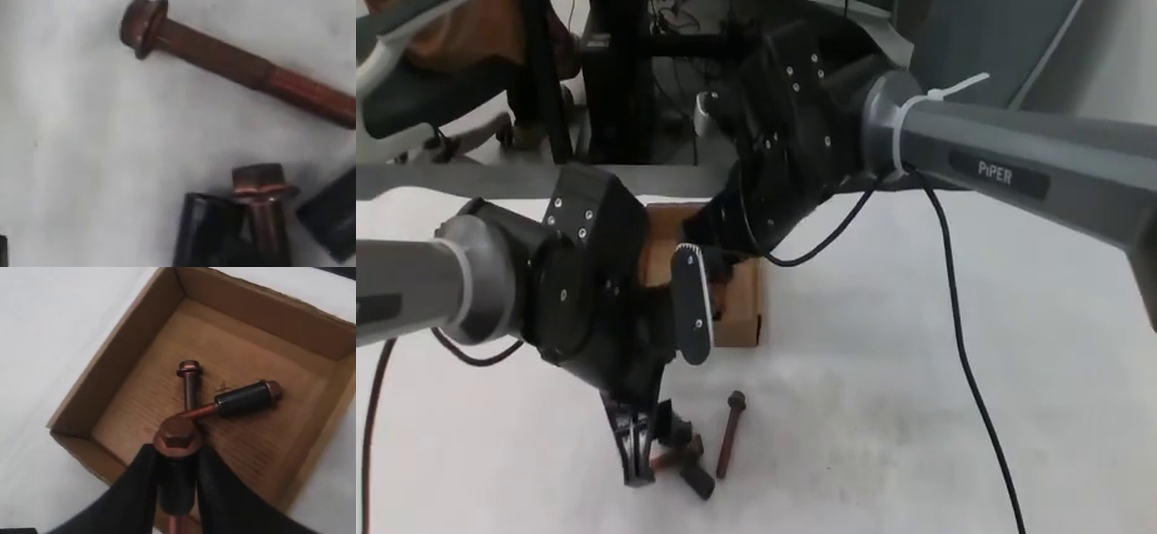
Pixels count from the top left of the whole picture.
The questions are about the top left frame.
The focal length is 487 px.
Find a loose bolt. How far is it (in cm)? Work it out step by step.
Pixel: (239, 63)
Opposite edges: (125, 14), (340, 126)
Apparent span = sqrt((340 - 125)^2 + (126 - 14)^2) = 242 px
Real span: about 7.2 cm
Depth = focal length * real span / apparent span = 487 * 7.2 / 242 = 14.5 cm
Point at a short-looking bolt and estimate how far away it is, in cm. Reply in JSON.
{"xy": [263, 184], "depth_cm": 13.9}
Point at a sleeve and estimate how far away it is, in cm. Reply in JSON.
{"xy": [202, 252], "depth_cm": 14.1}
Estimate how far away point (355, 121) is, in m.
0.137
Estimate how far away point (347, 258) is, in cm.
13.5
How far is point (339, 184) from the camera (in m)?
0.133
